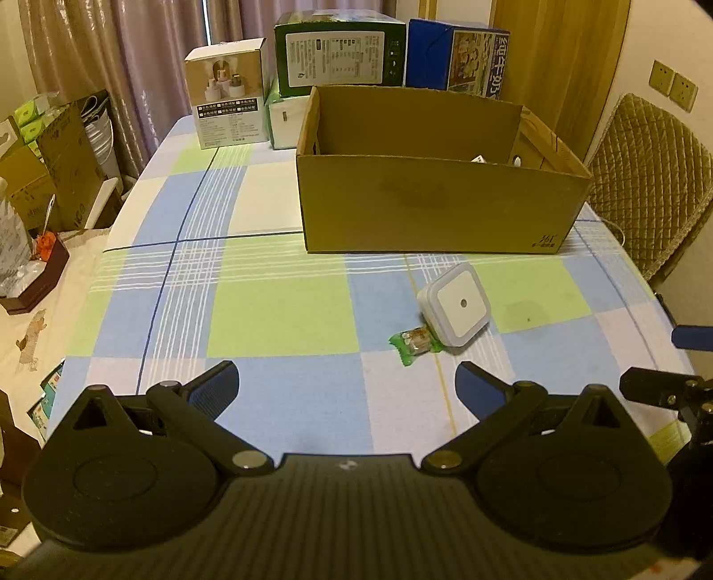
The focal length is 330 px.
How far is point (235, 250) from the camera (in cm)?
38.4
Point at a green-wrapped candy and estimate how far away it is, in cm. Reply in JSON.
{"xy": [414, 342], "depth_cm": 29.3}
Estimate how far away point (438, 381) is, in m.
0.283
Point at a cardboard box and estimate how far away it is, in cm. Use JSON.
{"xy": [437, 209], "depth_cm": 33.1}
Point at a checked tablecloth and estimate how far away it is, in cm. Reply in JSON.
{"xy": [276, 312], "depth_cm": 33.0}
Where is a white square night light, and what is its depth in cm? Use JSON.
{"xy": [456, 307], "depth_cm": 28.8}
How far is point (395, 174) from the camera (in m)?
0.298
